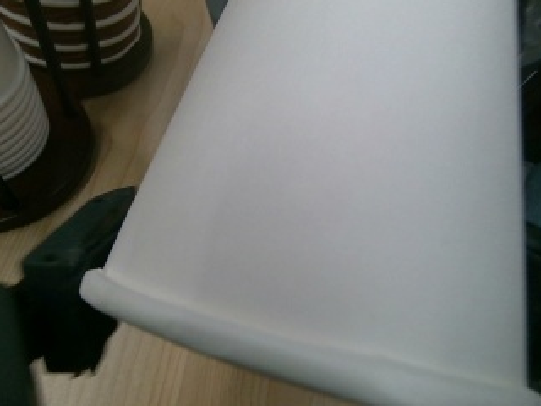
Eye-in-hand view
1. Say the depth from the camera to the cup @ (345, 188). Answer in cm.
Roughly 6.5 cm from the viewpoint.
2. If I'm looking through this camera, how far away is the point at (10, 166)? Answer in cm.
Close to 17.6 cm.
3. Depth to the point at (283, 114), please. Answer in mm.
72 mm, roughly.
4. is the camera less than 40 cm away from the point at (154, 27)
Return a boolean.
True
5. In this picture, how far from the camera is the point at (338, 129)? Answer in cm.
Estimated at 6.9 cm.
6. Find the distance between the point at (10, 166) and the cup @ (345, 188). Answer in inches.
That's roughly 7.2 in.
